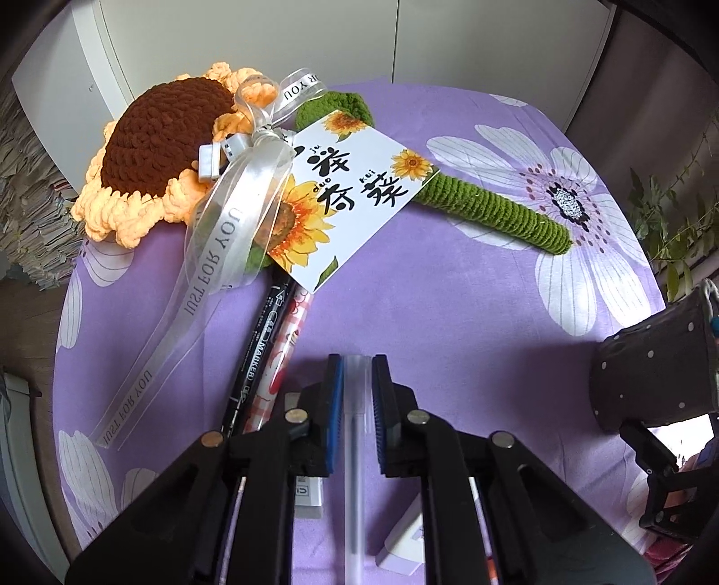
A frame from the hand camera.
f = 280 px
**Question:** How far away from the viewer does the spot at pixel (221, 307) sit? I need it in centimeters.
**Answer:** Roughly 14.3 cm

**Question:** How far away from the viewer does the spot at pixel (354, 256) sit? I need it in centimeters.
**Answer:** Roughly 15.9 cm

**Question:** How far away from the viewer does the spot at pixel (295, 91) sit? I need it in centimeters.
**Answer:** Roughly 16.1 cm

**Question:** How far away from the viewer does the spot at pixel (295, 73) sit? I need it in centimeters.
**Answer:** Roughly 15.4 cm

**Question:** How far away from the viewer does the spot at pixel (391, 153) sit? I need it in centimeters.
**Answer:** Roughly 15.4 cm

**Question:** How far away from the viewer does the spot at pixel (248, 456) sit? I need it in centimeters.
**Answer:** Roughly 6.5 cm

